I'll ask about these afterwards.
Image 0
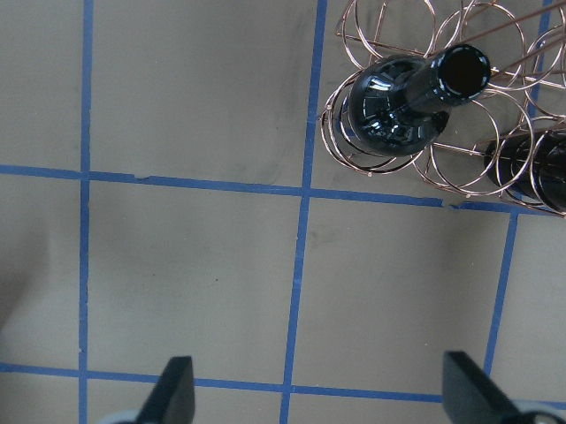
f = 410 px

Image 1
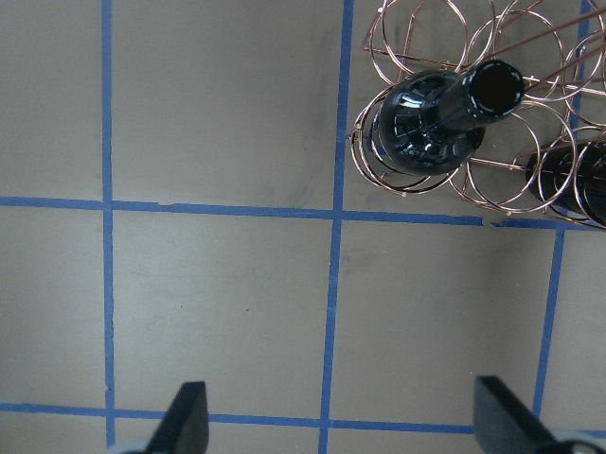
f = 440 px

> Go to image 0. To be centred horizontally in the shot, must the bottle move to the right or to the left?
Left
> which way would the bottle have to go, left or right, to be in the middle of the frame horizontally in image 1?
Left
